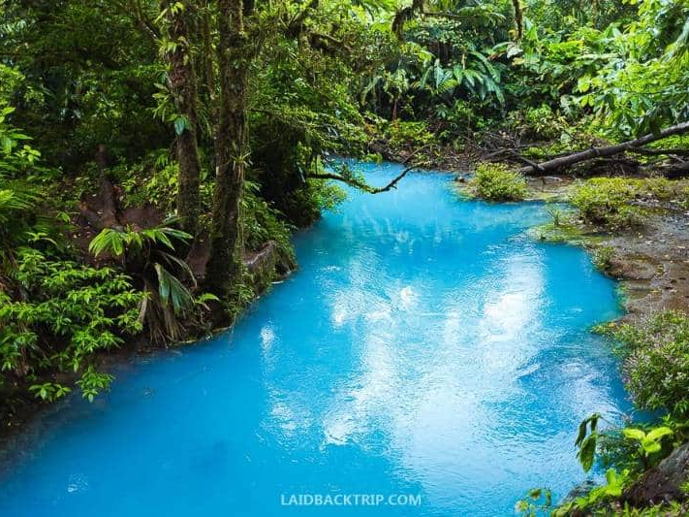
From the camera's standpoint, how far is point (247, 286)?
6400 millimetres

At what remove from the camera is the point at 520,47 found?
1330 centimetres

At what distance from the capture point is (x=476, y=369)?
16.9ft

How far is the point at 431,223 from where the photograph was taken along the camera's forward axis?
9.83m

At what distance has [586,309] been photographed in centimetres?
613

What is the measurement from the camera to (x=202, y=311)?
576 cm

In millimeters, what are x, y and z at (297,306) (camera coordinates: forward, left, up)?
(6589, 527, -527)

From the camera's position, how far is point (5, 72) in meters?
7.01

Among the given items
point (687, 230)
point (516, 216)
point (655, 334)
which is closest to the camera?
point (655, 334)

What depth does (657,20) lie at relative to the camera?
20.8 ft

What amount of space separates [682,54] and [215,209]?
4.54 m

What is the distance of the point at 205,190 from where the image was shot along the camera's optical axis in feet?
21.4

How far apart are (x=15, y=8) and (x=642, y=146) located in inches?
410

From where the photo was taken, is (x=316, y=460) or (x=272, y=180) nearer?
(x=316, y=460)

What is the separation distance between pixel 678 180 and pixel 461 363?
7.46 meters

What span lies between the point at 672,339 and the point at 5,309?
15.7 ft

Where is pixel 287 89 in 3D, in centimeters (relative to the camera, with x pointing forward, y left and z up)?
(738, 71, 210)

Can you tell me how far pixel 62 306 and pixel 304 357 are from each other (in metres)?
2.09

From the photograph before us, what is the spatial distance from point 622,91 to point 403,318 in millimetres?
3826

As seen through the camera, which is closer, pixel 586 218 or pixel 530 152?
pixel 586 218

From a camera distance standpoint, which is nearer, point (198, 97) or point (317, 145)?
point (198, 97)

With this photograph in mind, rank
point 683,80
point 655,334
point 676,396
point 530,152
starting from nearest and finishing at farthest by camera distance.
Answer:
point 676,396 < point 655,334 < point 683,80 < point 530,152

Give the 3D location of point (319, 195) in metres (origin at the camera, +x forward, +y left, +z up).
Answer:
(9.53, 0.40, 1.01)
